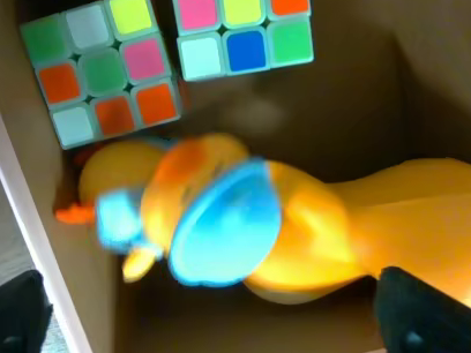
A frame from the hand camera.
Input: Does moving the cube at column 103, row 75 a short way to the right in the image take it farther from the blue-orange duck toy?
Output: No.
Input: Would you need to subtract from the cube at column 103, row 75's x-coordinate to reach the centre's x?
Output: No.
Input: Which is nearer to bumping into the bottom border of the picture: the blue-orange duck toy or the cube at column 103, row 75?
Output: The blue-orange duck toy.
